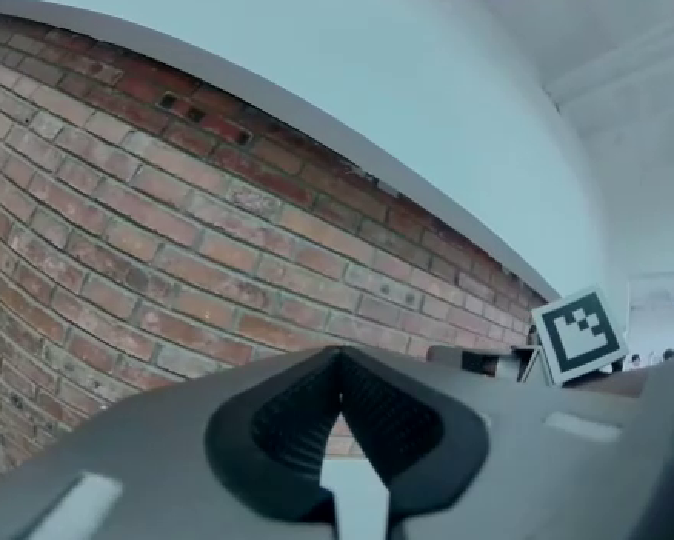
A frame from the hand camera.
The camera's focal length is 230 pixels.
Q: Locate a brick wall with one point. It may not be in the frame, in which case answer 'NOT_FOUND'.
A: (130, 231)
